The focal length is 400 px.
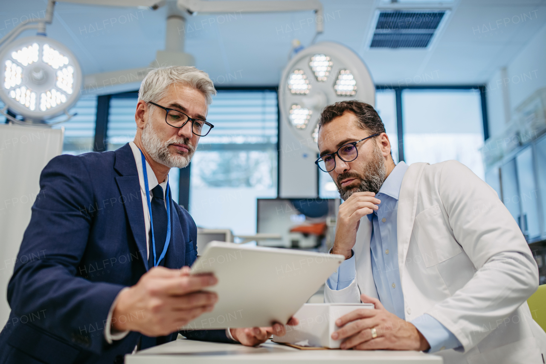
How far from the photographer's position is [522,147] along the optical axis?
12.0 feet

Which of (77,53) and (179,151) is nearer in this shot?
(179,151)

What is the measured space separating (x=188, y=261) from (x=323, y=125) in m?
0.80

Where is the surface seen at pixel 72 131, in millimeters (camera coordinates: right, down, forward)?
(-2496, -627, 5008)

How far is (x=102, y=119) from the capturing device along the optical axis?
5.01 meters

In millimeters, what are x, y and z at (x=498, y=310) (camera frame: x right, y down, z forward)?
(578, 328, 1031)

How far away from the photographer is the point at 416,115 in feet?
16.5

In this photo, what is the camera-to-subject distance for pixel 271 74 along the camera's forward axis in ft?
15.9

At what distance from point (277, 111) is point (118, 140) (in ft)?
6.53

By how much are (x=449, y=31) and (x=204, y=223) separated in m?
3.32

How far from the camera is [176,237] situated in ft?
4.60

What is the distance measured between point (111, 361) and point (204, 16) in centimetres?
329

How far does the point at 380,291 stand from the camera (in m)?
1.45

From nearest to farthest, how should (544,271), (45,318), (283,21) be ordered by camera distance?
(45,318) < (544,271) < (283,21)

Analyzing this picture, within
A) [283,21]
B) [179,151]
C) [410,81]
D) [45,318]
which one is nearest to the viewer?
[45,318]

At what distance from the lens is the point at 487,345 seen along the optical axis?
1170 millimetres

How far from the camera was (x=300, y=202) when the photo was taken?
12.0ft

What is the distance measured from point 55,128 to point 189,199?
103 inches

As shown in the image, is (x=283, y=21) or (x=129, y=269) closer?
(x=129, y=269)

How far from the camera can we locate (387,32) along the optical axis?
3.92m

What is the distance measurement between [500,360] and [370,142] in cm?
88

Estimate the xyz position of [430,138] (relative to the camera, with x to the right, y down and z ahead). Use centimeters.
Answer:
(193, -53, 492)
